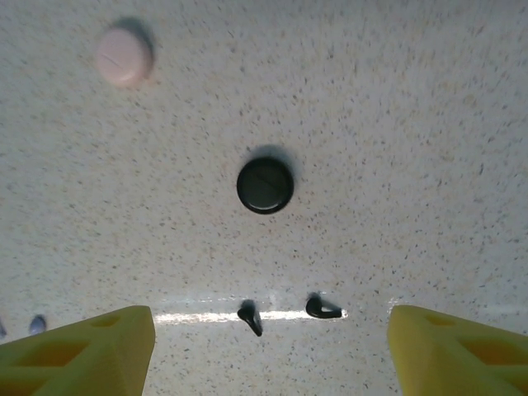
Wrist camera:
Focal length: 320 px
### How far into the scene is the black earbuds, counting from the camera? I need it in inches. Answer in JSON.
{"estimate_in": 11.8}

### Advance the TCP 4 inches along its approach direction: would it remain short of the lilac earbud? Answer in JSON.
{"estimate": true}

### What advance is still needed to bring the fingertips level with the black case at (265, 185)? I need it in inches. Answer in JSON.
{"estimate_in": 7.0}

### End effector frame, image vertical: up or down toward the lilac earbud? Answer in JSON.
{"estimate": "down"}

